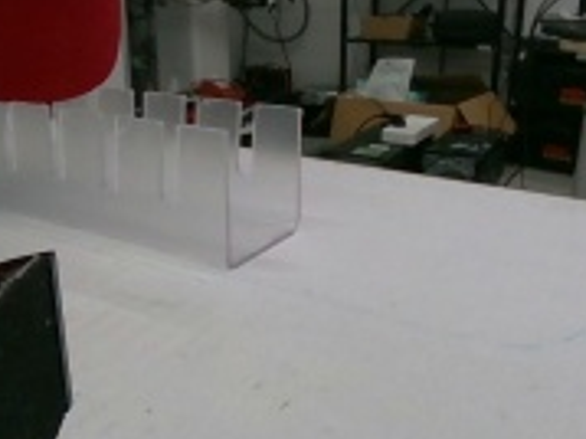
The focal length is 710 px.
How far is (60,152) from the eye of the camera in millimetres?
372

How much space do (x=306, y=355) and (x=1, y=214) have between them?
0.761 feet

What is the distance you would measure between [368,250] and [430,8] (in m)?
3.288

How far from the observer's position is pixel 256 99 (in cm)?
347.3

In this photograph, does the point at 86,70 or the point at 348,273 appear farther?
the point at 86,70

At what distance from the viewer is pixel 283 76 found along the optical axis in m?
3.606

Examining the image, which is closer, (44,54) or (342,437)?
(342,437)

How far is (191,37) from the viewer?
3.193m

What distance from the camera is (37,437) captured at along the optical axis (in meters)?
0.089

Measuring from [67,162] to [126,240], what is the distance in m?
0.052

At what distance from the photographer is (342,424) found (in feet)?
0.725

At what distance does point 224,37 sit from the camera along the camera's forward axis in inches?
132.89

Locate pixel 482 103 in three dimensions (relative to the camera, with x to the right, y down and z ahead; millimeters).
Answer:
(738, -450, 2822)

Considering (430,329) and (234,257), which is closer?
(430,329)

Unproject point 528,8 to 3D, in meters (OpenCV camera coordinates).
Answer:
(1.008, -0.902, 3.124)

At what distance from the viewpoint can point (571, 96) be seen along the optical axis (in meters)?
2.797

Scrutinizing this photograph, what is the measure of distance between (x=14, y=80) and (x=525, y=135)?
2.804m
